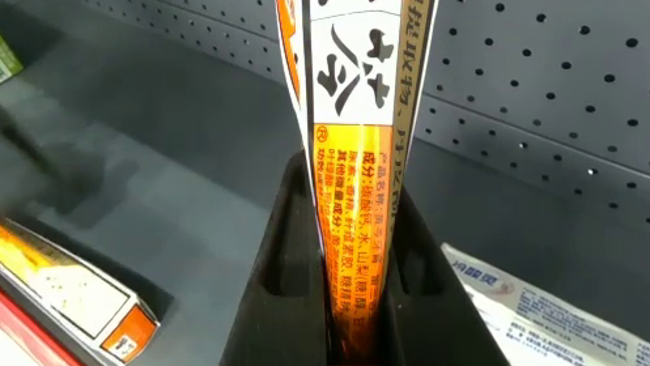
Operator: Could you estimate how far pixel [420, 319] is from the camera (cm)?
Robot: About 7.6 cm
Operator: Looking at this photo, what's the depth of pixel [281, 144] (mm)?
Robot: About 392 mm
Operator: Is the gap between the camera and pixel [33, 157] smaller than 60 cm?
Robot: Yes
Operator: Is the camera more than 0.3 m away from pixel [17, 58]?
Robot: Yes
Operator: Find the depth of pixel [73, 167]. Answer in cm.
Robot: About 39.7 cm
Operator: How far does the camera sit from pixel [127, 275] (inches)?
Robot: About 13.1 in
